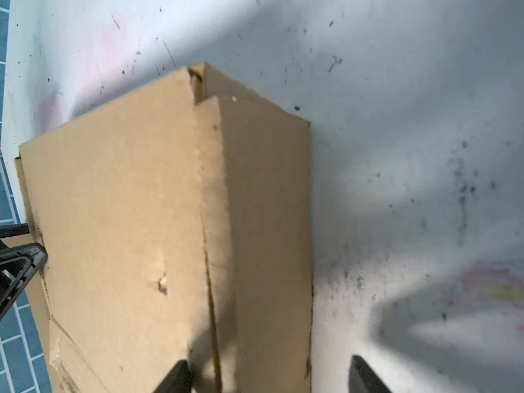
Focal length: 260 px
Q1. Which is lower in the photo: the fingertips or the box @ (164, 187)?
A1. The fingertips.

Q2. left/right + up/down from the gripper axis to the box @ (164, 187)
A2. Left 3.2 cm / up 5.9 cm.

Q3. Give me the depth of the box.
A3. 8.5 cm.

